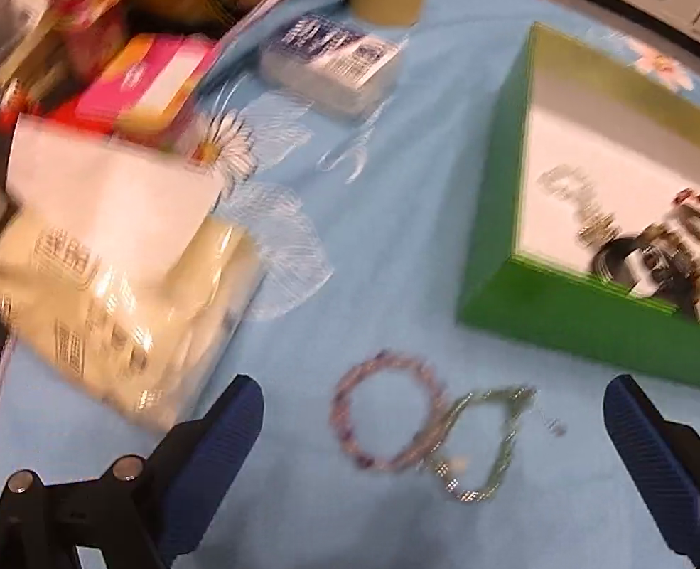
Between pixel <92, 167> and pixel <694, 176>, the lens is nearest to pixel <92, 167>.
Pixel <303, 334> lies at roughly 8.2 inches from the camera.
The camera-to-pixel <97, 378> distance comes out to 6.6 inches.
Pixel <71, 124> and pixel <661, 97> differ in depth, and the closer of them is pixel <71, 124>.
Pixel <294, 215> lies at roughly 9.3 inches from the camera.
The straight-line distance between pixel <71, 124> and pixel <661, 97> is 15.3 inches.
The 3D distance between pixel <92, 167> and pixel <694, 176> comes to 17.1 inches.
